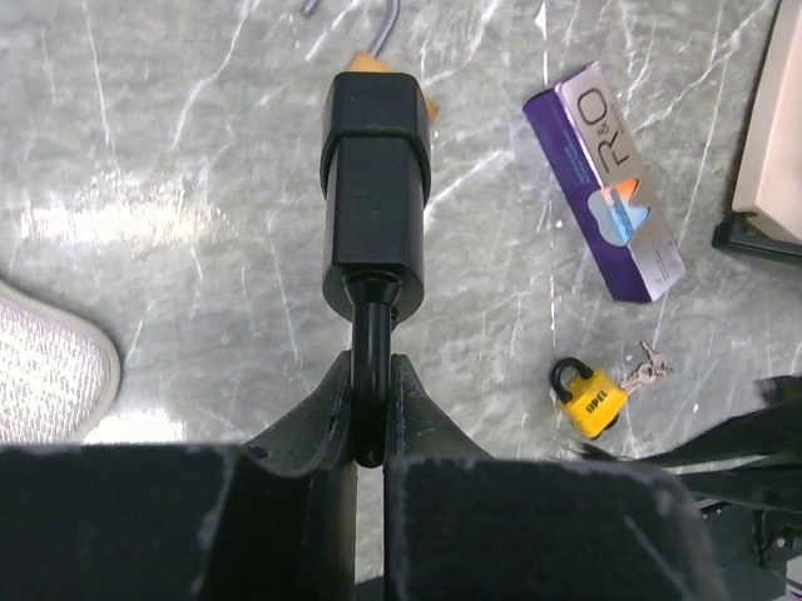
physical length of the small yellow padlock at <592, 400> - 7 cm
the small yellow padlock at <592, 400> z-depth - 39 cm
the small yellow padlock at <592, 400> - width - 4 cm
